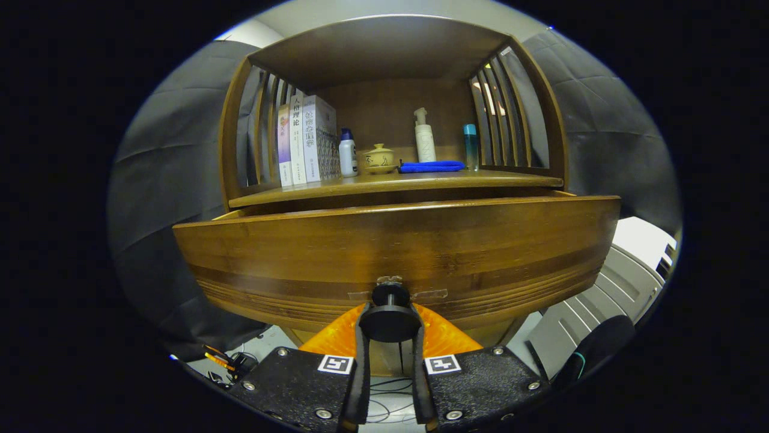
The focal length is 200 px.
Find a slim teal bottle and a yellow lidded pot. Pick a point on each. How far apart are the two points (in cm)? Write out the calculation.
Slim teal bottle: at (471, 146), depth ≈ 50.1 cm
Yellow lidded pot: at (378, 158), depth ≈ 50.3 cm
Gap in the image plane ≈ 27.5 cm
Depth gap = 50.3 - 50.1 = 0.2 cm
Distance = √(gap in the image plane² + depth gap²) = √(27.5² + 0.2²) = 27.5 cm
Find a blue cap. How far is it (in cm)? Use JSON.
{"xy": [346, 134], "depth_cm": 46.8}
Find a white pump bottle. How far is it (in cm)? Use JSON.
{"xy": [425, 138], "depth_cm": 51.4}
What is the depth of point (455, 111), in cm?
54.7
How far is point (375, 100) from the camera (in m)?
0.539
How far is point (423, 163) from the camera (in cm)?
46.4
